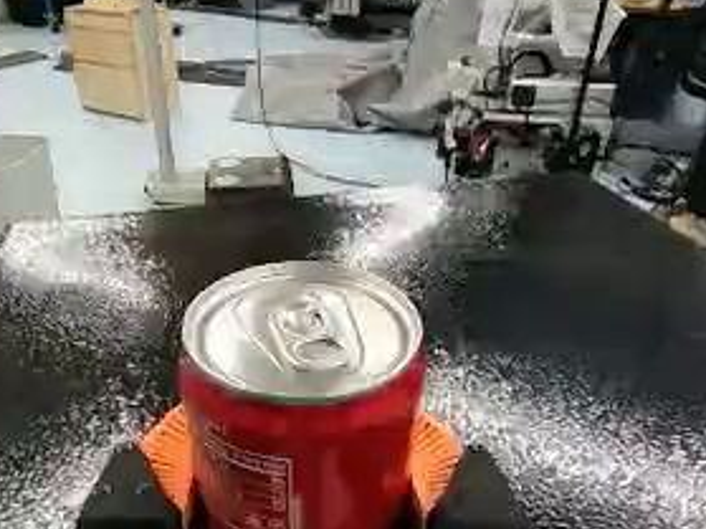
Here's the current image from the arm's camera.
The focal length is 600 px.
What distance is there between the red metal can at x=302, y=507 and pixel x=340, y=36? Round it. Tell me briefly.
Best guess: 591 cm.
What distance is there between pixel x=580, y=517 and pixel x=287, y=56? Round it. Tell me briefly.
Best guess: 486 cm.
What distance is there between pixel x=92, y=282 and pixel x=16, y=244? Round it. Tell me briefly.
Best guess: 9 cm.
